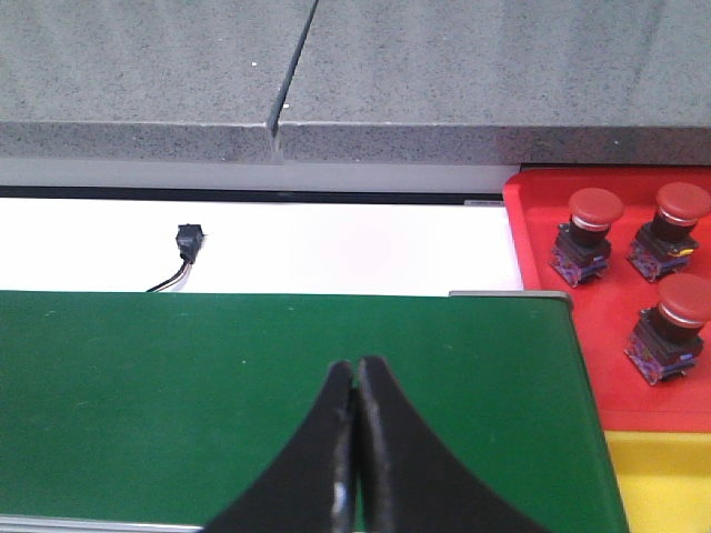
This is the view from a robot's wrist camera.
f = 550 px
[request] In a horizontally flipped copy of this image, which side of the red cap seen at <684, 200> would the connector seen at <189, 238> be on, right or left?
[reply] Right
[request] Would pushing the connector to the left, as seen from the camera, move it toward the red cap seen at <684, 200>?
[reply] No
